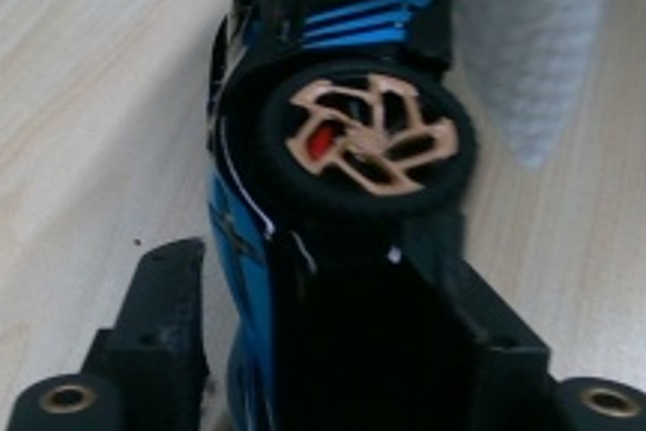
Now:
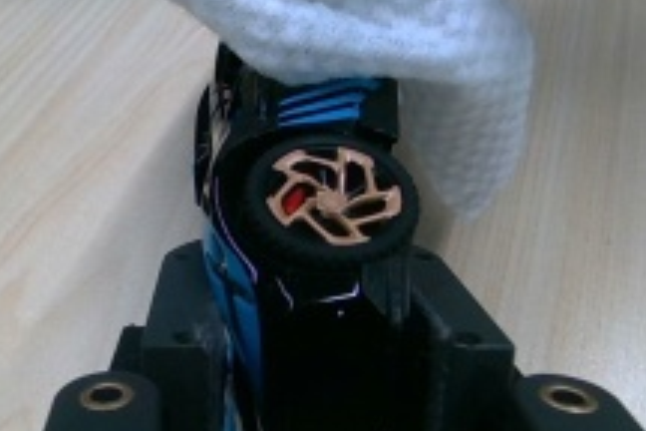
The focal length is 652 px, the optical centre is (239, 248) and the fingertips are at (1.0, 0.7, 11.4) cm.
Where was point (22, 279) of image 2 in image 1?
[19, 192]
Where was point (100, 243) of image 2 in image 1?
[103, 158]
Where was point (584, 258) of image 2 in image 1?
[621, 183]
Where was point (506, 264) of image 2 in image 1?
[540, 191]
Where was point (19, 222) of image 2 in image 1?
[16, 134]
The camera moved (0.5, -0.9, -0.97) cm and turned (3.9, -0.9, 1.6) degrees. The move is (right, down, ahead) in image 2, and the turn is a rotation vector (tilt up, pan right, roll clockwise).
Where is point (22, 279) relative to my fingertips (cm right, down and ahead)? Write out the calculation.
Same point in image 1: (19, 192)
Lens distortion: small
Corrected for the turn = (19, 192) rotated by (-3.9, 0.9, -1.6) degrees = (30, 243)
Shift in y = 243 - 279 = -36 px
Pixels from centre = 243 - 248 = -5 px
Depth = (focal length · move down - pixels from centre · move ahead) / shift = (652 · (-0.9) - (-5) · (-0.97)) / (-36) = (-586.8 - 4.85) / (-36) = -591.65 / (-36) = 16.4 cm
Right of the camera = (x - centre x) · depth / focal length = (22 - 239) · 16.4 / 652 = -5.5 cm
Down from the camera = (y - centre y) · depth / focal length = (279 - 248) · 16.4 / 652 = 0.8 cm
From the fingertips = (right, down, depth) - fingertips = (-5.5, 0.8, 16.4) - (1.0, 0.7, 11.4) = (-6.5, 0.1, 5.0) cm
Would the fingertips close on that exact spot? no
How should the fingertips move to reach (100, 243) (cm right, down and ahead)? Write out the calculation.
Same point in image 1: (103, 158)
Lens distortion: small
Corrected for the turn = (103, 158) rotated by (-3.9, 0.9, -1.6) degrees = (113, 207)
Shift in y = 207 - 243 = -36 px
Pixels from centre = 207 - 248 = -41 px
Depth = (focal length · move down - pixels from centre · move ahead) / shift = (652 · (-0.9) - (-41) · (-0.97)) / (-36) = (-586.8 - 39.77) / (-36) = -626.57 / (-36) = 17.4 cm
Right of the camera = (x - centre x) · depth / focal length = (100 - 239) · 17.4 / 652 = -3.7 cm
Down from the camera = (y - centre y) · depth / focal length = (243 - 248) · 17.4 / 652 = -0.1 cm
From the fingertips = (right, down, depth) - fingertips = (-3.7, -0.1, 17.4) - (1.0, 0.7, 11.4) = (-4.7, -0.8, 6.0) cm
Would the fingertips close on that exact spot? no
